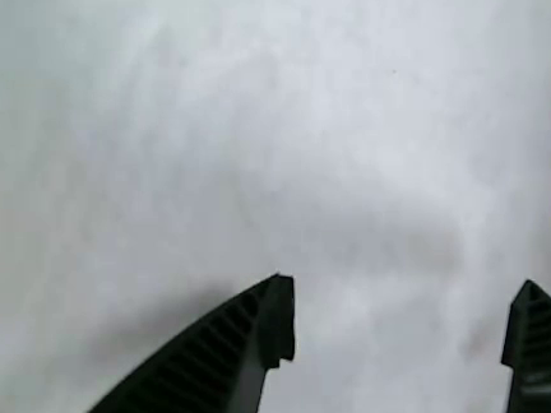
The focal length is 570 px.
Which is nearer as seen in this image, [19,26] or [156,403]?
[156,403]

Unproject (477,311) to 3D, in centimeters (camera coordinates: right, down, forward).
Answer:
(4.9, 2.5, 13.6)

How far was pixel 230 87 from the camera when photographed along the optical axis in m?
0.140

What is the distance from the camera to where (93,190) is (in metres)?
0.140

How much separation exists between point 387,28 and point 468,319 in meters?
0.074

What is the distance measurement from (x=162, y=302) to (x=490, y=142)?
0.289 feet

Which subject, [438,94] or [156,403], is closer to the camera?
[156,403]

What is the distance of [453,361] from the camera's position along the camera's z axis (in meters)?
0.135

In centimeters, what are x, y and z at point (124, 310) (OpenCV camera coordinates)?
(-3.5, 2.4, 13.8)

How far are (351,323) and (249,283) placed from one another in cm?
2.6

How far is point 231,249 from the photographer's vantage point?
138mm

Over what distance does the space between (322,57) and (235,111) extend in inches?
0.98

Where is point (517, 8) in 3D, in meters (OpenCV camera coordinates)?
(0.060, -0.050, 0.140)

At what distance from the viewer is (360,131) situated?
139 millimetres

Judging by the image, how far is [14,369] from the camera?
0.452 ft

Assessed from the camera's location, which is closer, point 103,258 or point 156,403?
point 156,403

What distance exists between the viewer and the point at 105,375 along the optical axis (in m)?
0.137

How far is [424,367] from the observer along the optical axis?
13.5 centimetres

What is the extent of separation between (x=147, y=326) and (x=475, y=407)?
8.0cm

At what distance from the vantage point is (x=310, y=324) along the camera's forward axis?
0.448 ft

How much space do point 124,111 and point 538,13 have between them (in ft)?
0.343
